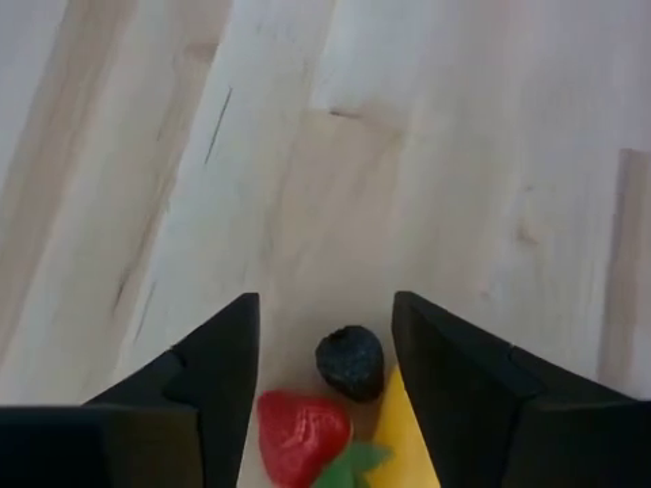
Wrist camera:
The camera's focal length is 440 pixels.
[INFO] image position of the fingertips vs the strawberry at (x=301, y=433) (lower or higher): higher
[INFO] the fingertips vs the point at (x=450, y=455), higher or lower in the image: higher
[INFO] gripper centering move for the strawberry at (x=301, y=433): left 8 mm / down 48 mm
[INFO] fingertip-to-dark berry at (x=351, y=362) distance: 45 mm
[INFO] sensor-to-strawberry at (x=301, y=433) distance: 137 mm
